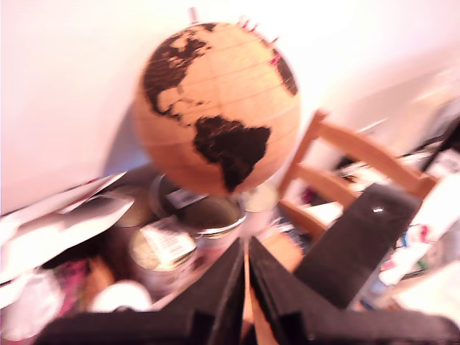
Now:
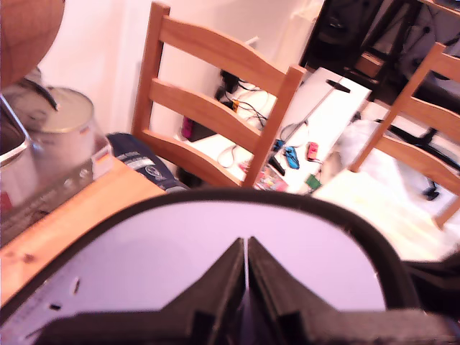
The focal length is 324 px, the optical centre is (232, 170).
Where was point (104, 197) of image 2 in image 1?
hidden
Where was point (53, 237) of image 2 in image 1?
hidden
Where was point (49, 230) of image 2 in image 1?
hidden
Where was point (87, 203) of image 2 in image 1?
hidden
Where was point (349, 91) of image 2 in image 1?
out of view
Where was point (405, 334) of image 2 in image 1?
on the gripper
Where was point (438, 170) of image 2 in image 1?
out of view
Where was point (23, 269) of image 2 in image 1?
hidden
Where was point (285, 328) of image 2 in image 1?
on the gripper
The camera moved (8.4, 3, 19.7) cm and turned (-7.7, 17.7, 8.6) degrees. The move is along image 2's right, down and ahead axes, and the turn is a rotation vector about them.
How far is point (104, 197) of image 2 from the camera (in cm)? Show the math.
Same point in image 1: hidden, so can't triangulate
Estimated depth: about 56.1 cm
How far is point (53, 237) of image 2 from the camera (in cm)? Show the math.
Same point in image 1: hidden, so can't triangulate
Estimated depth: about 48.5 cm
